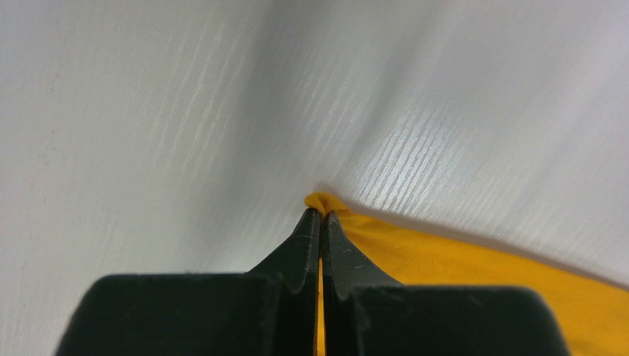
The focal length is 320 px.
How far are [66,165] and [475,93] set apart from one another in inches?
7.26

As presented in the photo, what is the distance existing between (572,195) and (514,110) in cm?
5.8

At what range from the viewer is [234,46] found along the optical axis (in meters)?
0.13

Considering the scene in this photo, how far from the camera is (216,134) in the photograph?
0.14 meters

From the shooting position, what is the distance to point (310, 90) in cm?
13.5

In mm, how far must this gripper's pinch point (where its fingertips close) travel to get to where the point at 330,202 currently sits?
9

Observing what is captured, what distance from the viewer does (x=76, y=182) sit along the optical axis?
0.15 m

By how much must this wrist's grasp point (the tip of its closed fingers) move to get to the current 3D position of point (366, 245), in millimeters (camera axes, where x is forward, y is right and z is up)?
(11, 23, -15)

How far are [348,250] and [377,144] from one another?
63mm

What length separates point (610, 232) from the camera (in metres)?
0.17

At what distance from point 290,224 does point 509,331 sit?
0.433 feet

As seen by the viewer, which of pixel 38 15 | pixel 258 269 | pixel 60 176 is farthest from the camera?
pixel 60 176

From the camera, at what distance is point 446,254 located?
16.4cm

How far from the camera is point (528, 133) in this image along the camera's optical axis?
14.6 centimetres

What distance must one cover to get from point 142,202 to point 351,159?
0.10 meters

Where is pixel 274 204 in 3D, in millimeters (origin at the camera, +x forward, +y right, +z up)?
(154, -22, -13)

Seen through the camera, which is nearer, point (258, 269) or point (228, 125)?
point (258, 269)

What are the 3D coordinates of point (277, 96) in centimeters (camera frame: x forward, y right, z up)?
(13.5, -1.8, 3.5)

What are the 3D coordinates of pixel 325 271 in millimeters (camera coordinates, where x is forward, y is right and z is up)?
(82, 2, -24)

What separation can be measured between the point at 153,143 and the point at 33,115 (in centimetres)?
5.0

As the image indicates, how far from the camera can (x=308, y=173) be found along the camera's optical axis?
0.15 m

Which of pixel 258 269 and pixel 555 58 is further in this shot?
pixel 555 58

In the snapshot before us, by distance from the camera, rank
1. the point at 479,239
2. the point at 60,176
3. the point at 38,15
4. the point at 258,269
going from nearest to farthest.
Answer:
the point at 258,269 < the point at 38,15 < the point at 60,176 < the point at 479,239

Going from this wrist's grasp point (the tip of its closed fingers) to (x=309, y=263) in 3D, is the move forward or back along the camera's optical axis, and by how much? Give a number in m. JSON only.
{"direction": "back", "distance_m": 0.063}

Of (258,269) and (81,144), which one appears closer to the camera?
(258,269)

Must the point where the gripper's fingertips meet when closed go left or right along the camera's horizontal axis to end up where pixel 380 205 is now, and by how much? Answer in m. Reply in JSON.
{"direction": "right", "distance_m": 0.029}

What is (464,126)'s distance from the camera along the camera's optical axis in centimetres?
14.3
